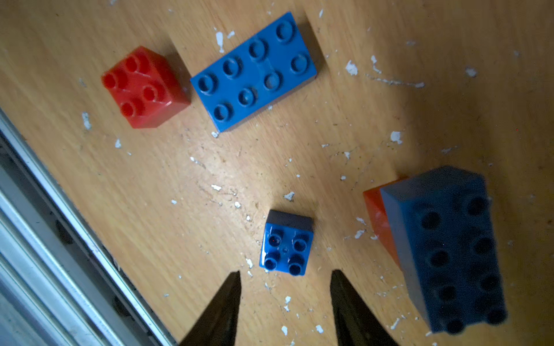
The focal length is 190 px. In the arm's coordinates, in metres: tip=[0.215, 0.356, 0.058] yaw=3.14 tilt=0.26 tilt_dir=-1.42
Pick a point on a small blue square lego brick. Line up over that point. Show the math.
Small blue square lego brick: pixel (289, 233)
Going straight down, the gripper lands at: (283, 243)
Error right in the image ≈ 0.004 m
Error up in the image ≈ 0.007 m
Image right, in the arm's axes = (cos(yaw), sin(yaw)) = (cos(3.14), sin(3.14)) = (-1.000, 0.002)
Image up, in the arm's axes = (-sin(yaw), cos(yaw)) = (-0.002, -1.000)
Move = error right * image right + error up * image up = 0.004 * (-1.000, 0.002) + 0.007 * (-0.002, -1.000) = (-0.004, -0.007) m
Target = tip + move = (0.215, 0.356) + (-0.004, -0.007) = (0.211, 0.349) m
Distance to move = sqrt((-0.004)^2 + (-0.007)^2) = 0.008 m
Already lined up (within 0.02 m)? 0.008 < 0.02, so yes
